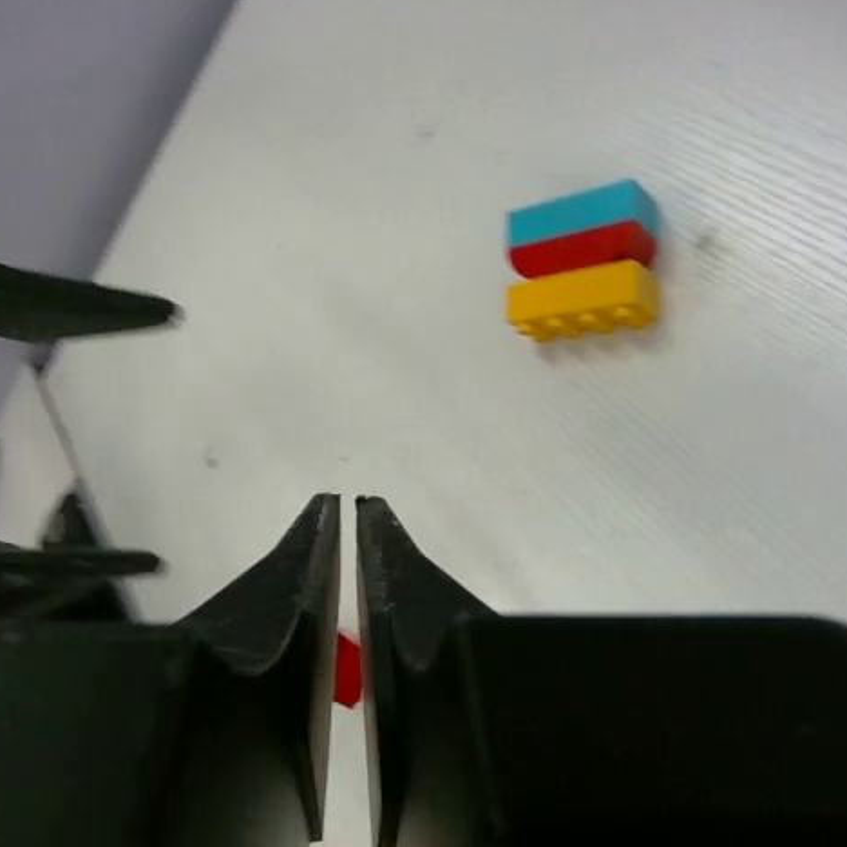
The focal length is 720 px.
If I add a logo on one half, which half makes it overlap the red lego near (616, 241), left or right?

Right

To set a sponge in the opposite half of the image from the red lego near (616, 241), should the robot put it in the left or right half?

Left

